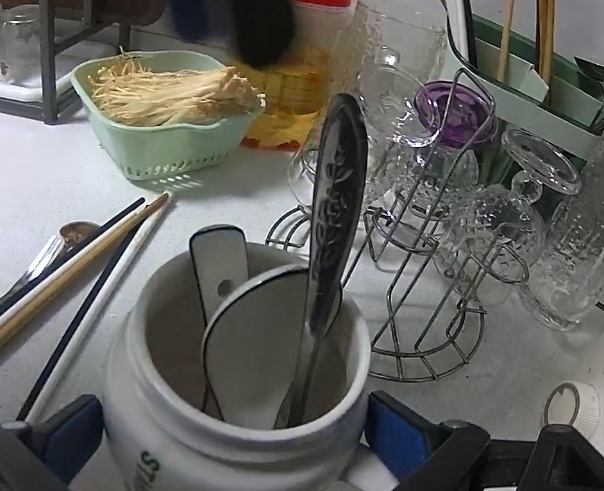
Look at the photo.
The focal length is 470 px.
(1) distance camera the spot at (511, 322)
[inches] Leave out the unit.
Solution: 14.0
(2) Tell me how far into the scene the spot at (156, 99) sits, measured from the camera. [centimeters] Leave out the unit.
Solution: 33.6
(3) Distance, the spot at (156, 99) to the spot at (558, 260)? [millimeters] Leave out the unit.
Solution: 324
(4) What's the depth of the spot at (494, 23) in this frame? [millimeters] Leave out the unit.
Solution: 405
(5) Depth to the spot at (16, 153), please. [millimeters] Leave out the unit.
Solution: 350
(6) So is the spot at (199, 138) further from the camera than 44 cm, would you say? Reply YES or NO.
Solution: NO
